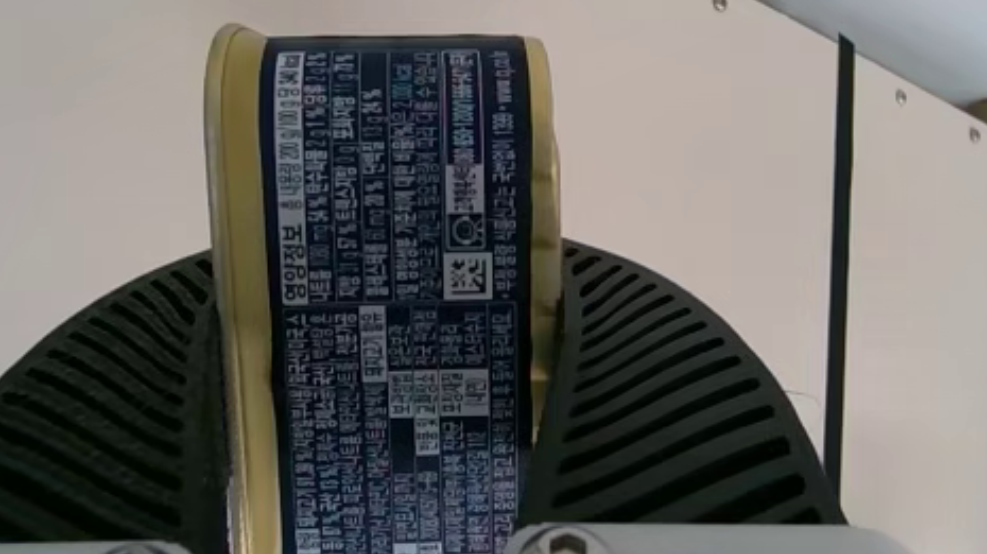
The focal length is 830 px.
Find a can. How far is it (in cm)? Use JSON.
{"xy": [395, 321], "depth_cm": 11.4}
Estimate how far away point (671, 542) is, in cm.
6.9
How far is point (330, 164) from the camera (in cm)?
11.2
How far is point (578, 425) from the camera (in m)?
0.092
